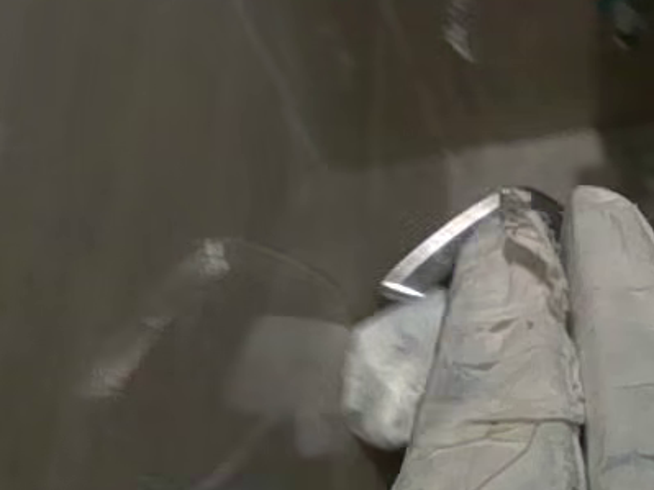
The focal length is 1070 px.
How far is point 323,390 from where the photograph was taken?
2.670 ft

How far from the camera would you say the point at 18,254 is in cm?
50.2

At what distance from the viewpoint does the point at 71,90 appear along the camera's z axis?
57.0cm

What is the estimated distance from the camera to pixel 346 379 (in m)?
0.847

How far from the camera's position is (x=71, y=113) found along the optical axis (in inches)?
22.26

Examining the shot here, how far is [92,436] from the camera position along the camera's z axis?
528mm

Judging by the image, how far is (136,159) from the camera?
620mm
